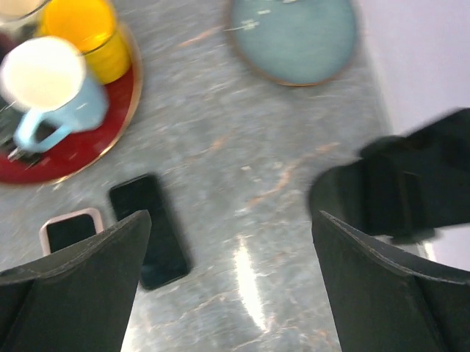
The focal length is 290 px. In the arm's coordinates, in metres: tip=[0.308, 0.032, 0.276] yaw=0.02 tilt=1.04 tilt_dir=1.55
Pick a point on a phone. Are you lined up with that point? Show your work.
Phone: at (72, 227)
Going straight down, the gripper lands at: (220, 224)
Error right in the picture ≈ -0.198 m
Error up in the picture ≈ -0.004 m
Picture right, in the arm's axes = (cos(yaw), sin(yaw)) = (cos(0.02), sin(0.02)) = (1.000, 0.020)
Picture up, in the arm's axes = (-sin(yaw), cos(yaw)) = (-0.020, 1.000)
Move = error right × picture right + error up × picture up = -0.198 × (1.000, 0.020) + (-0.004) × (-0.020, 1.000) = (-0.198, -0.008) m
Target = tip + move = (0.308, 0.032) + (-0.198, -0.008) = (0.110, 0.024) m
Length of the move = √((-0.198)² + (-0.008)²) = 0.198 m
Lined up (within 0.02 m)? 0.198 ≥ 0.02, so no
